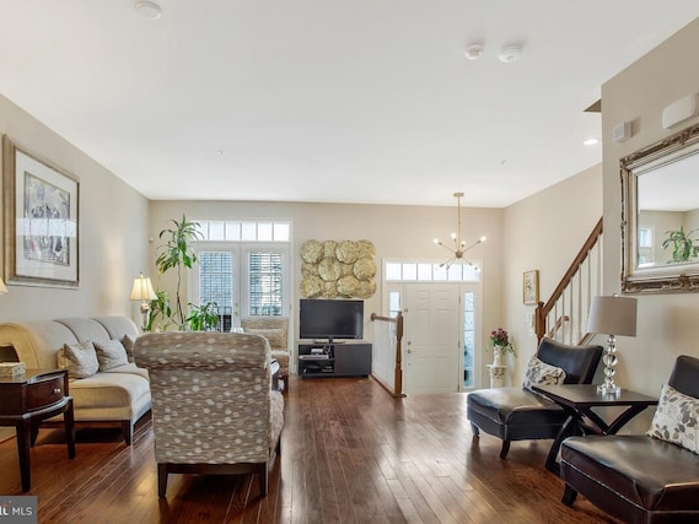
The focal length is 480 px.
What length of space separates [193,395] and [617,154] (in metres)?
3.42

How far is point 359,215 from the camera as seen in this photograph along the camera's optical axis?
27.3 ft

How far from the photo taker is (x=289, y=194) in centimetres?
757

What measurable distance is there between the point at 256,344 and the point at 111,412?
80.1 inches

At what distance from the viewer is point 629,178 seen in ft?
11.3

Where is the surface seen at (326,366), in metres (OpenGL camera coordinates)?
(-0.37, -1.65, -7.56)

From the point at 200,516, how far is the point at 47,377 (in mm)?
1469

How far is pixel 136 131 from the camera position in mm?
4723

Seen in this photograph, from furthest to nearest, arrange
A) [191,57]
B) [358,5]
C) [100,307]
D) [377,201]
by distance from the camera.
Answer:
1. [377,201]
2. [100,307]
3. [191,57]
4. [358,5]

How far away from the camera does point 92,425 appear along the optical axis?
4.01 meters

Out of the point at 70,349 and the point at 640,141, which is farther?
the point at 70,349

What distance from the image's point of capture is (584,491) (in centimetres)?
265

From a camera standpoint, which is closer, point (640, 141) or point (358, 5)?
point (358, 5)

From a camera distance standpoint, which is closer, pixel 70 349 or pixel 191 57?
pixel 191 57

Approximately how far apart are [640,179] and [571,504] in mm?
2202

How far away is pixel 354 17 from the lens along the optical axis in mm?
2834

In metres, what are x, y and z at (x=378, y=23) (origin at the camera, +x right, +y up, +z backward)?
(0.18, 1.44, -2.90)

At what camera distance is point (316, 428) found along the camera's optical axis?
4.56 metres

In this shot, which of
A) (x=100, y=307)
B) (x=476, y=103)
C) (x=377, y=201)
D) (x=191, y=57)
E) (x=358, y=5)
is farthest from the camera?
(x=377, y=201)

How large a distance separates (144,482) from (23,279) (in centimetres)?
221

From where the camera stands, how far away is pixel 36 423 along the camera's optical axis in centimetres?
362

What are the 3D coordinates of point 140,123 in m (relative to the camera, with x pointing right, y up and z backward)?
(-1.96, 1.30, -4.49)

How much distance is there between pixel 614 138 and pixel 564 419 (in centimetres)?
220
